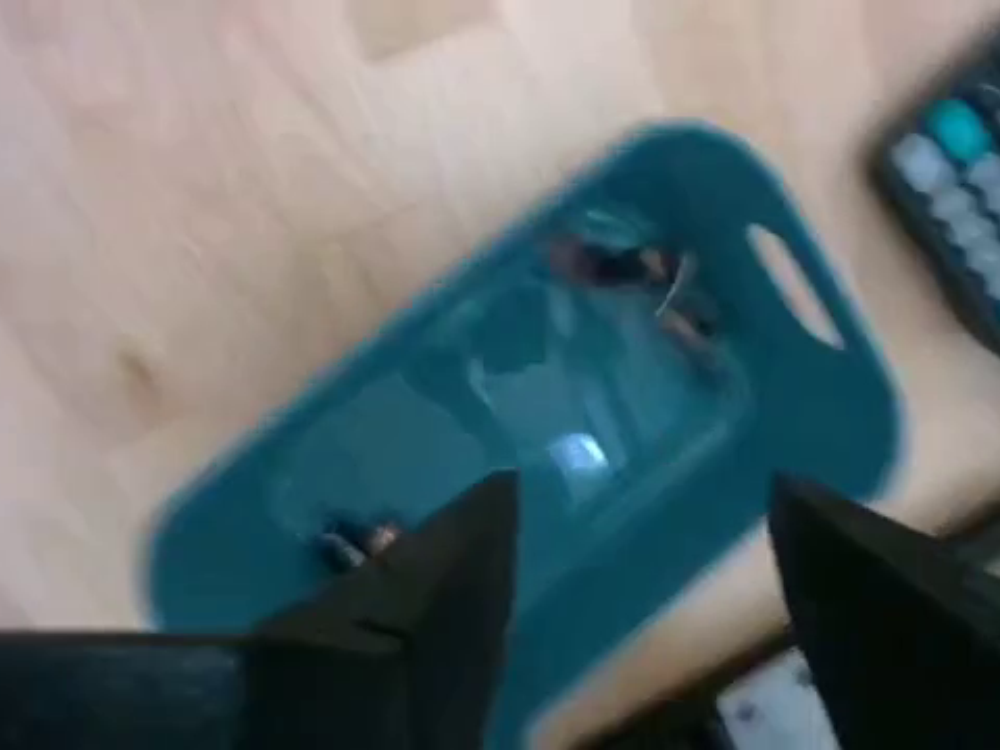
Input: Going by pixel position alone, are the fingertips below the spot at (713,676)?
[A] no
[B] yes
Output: A
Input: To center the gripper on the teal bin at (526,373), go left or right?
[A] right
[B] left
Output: B
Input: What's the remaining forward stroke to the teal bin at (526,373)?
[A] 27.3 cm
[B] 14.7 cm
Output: B
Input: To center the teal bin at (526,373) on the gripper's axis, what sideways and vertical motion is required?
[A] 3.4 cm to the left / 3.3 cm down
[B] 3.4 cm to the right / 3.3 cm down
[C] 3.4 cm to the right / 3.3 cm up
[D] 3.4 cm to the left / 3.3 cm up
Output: A
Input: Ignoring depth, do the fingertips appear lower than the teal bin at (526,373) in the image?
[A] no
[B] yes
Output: B
